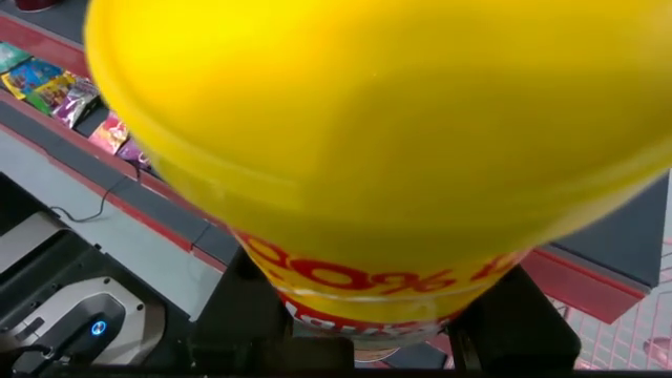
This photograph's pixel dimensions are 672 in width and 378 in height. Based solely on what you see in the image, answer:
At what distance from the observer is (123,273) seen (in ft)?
1.458

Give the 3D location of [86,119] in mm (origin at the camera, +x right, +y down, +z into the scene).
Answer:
(-693, -195, 989)

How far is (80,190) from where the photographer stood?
4.837 feet

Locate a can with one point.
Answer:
(357,156)

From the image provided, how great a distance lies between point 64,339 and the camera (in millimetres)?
397

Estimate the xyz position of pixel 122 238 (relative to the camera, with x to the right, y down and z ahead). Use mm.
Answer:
(-806, 195, 1345)

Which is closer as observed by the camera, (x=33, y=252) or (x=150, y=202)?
(x=33, y=252)

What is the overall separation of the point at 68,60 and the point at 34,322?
1.115 ft

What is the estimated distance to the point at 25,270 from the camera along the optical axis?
1.424 ft

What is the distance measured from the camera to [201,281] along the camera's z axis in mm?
1224

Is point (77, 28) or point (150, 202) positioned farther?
point (150, 202)

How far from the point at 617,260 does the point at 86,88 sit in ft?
4.012

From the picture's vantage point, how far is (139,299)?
40.9 centimetres

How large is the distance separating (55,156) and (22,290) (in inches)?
53.40

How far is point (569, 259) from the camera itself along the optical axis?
26.6 centimetres

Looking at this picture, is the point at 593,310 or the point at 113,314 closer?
the point at 593,310

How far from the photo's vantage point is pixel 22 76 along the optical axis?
106.6cm

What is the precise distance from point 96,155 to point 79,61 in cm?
57.8
